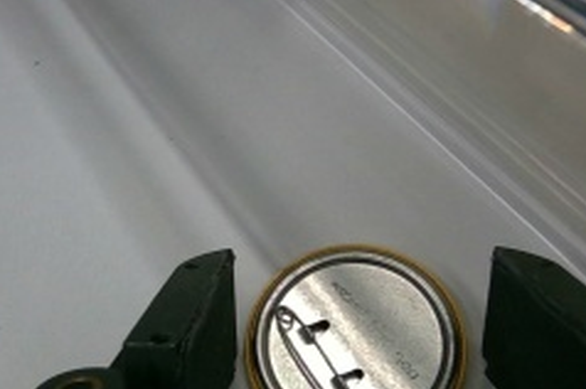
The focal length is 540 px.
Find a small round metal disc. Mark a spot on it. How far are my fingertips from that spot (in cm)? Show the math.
Where the fingertips would meet: at (359, 284), depth ≈ 11.2 cm
Small round metal disc: at (355, 353), depth ≈ 10.5 cm
Ahead = object depth - fingertip depth = 10.5 - 11.2 = -0.7 cm
Right of the fingertips ≈ -0.1 cm
Down from the fingertips ≈ 1.3 cm
Distance = √(ahead² + right² + down²) = √((-0.7)² + (-0.1)² + 1.3²) = 1.5 cm
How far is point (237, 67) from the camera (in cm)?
15.2
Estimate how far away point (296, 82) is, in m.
0.147
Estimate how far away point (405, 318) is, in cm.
10.9
